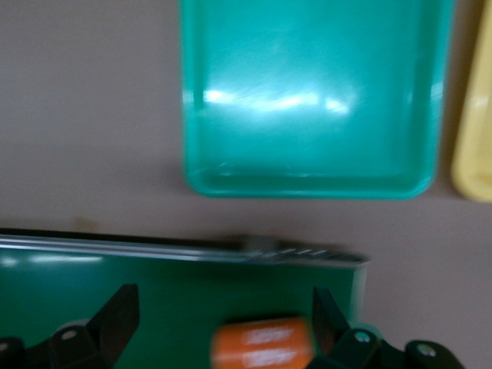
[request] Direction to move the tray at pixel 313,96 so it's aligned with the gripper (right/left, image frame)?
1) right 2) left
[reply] 2
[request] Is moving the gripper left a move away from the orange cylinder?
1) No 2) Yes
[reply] 2
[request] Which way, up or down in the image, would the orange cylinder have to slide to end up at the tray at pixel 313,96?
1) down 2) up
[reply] 2
